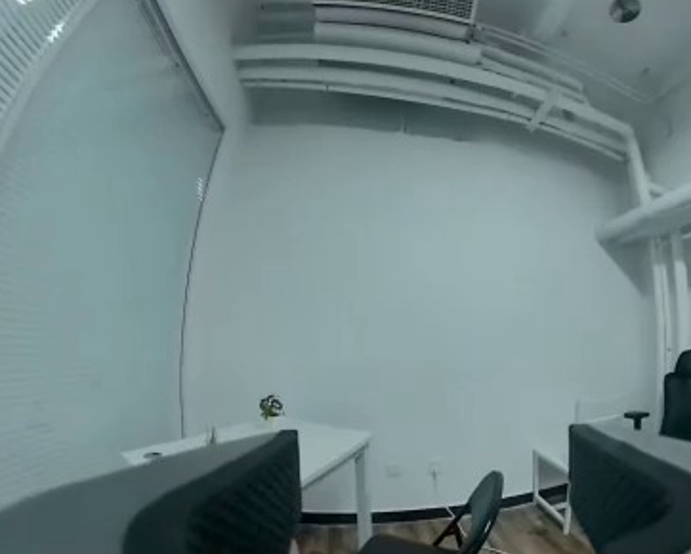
camera to pixel (518,373) distance pls
Give it in metres. Reply in plain English.
It's 1.58 m away.
How far does the camera sit from pixel (434,86), in metres? Reply in plain English.
Looks like 1.68 m.
What's the z-distance of pixel (195,432) from the camera, in metres? Reply in plain English.
1.55 m.
Pixel (554,174): how much farther than pixel (378,503), in metres? Reply in plain English.
0.37 m farther.
Let me know the depth of pixel (209,226). Give it in metres. Reply in plain English.
Close to 1.80 m.
What's the camera's distance to pixel (350,255), in metres? Reply in plain English.
1.87 m.
What is the true 3D distance from pixel (554,174) to pixel (195,432), in metres? Reply in plain English.
About 3.12 m, straight-line.
